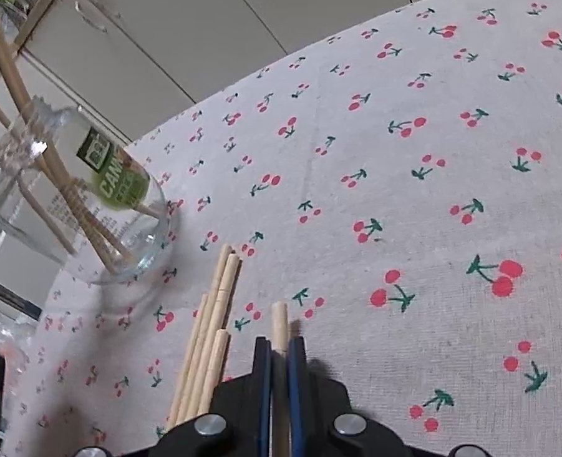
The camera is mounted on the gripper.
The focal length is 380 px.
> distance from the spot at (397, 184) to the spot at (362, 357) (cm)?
Around 7.2 centimeters
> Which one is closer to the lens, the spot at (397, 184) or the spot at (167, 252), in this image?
The spot at (397, 184)
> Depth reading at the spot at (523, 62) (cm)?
Around 14.6 centimeters
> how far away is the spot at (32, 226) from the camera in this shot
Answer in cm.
Around 18.1 centimeters
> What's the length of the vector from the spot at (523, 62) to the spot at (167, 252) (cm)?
Around 22.3 centimeters
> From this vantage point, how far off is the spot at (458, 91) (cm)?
Around 16.1 centimeters
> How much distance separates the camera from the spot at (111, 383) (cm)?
Around 19.0 centimeters
